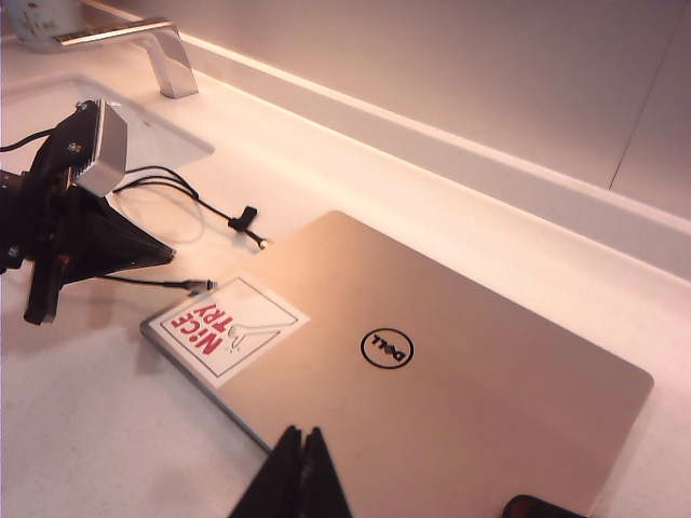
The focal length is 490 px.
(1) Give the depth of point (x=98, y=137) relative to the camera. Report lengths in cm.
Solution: 29.7
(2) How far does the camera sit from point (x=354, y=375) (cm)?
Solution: 35.0
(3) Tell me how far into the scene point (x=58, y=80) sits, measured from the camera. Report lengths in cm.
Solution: 82.0
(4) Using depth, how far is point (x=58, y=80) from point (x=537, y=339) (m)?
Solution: 0.847
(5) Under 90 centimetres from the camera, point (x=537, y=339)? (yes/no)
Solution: Yes.
